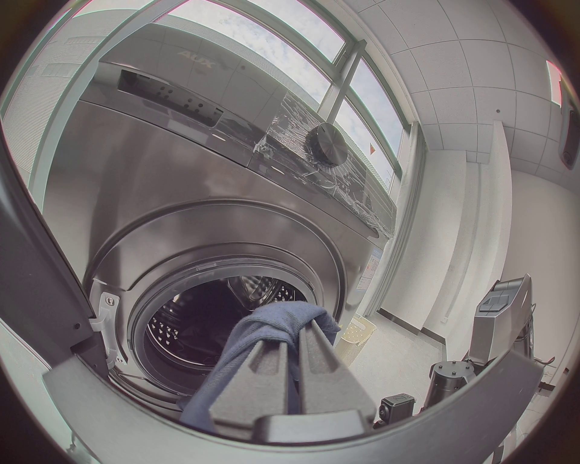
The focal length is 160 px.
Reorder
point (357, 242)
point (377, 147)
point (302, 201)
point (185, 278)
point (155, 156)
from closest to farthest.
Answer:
1. point (155, 156)
2. point (185, 278)
3. point (302, 201)
4. point (357, 242)
5. point (377, 147)

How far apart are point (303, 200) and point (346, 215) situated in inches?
3.43

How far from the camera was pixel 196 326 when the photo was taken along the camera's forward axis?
1.132 ft

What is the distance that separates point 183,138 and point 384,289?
2.35 meters

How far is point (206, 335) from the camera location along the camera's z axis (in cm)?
31.7

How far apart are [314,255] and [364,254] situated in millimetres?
134

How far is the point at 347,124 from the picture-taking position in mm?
1212

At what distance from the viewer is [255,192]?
0.16m

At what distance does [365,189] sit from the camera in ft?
0.84

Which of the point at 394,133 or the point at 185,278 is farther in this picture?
the point at 394,133

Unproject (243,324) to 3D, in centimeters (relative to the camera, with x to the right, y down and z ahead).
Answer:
(-2.3, 4.7, 7.0)

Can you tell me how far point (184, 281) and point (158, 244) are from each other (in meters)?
0.05

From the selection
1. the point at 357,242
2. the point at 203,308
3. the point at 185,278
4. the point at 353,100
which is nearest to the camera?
the point at 185,278

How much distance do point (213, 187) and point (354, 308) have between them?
0.40m

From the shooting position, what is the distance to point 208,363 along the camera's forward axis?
0.26 meters

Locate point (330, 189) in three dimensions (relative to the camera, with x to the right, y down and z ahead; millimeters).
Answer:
(57, -58, 209)

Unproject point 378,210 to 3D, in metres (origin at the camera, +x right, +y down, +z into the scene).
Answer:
(0.183, -0.043, 0.292)

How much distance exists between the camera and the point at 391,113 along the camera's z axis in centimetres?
157.1

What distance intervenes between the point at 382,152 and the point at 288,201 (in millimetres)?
2004

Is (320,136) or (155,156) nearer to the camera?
(155,156)

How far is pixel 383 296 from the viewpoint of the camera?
1870 millimetres

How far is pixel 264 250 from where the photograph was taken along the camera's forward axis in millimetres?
197
